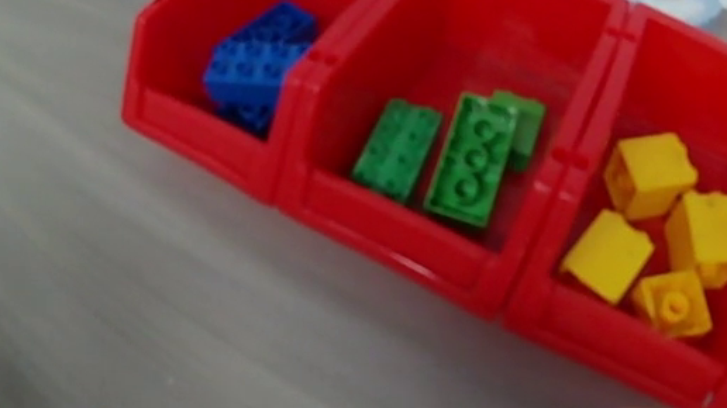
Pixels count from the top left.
(1) To push the green lego near (481, 138) away from the blue brick near (245, 72), which side of the green lego near (481, 138) does my hand go on, right or left, from the camera's view?
Solution: Left
(2) If the blue brick near (245, 72) were nudged toward the picture's centre line, which way would it travel, left or right?
Solution: Right
(3) Should the robot plan a narrower path for the red three-bin tray near (430, 18) than for the green lego near (481, 138)?
Solution: No
(4) Claim one: the red three-bin tray near (430, 18) is longer than the green lego near (481, 138). Claim two: the red three-bin tray near (430, 18) is shorter than the green lego near (481, 138). Which one can be rejected, claim two or claim one?
Solution: Claim two
